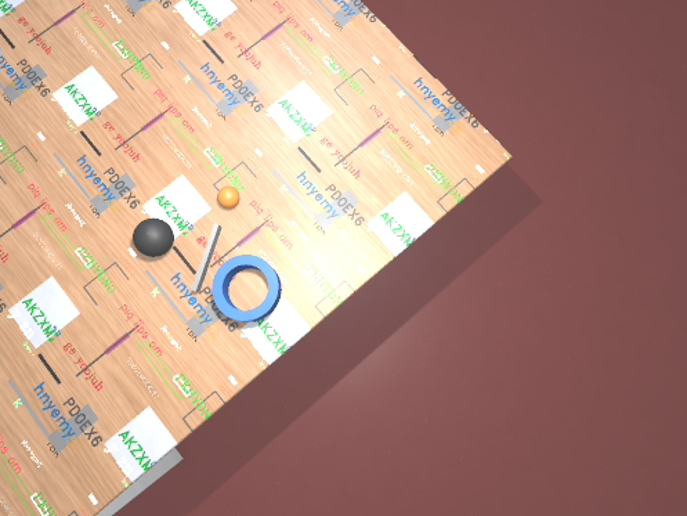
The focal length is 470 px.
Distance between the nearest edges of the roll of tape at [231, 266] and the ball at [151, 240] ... 9.6 centimetres
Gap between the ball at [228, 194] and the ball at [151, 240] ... 9.1 centimetres
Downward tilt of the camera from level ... 80°
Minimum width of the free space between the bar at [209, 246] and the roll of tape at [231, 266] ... 2.9 centimetres
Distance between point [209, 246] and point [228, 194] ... 9.7 centimetres
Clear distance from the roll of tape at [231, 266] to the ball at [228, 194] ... 9.3 centimetres
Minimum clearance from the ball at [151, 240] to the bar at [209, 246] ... 5.5 centimetres
